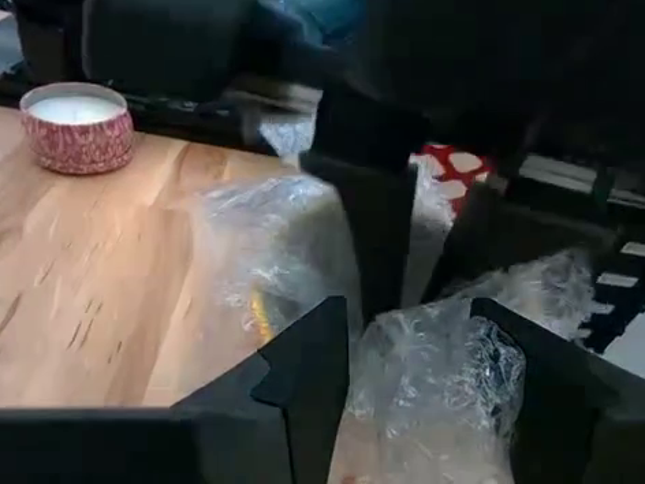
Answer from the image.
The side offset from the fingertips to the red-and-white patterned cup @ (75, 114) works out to 195 mm to the left.
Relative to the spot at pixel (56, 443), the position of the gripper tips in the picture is higher.
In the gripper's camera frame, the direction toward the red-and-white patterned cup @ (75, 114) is up.
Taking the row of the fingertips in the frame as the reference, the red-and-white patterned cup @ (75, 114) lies above it.
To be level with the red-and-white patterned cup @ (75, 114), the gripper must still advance 189 mm.
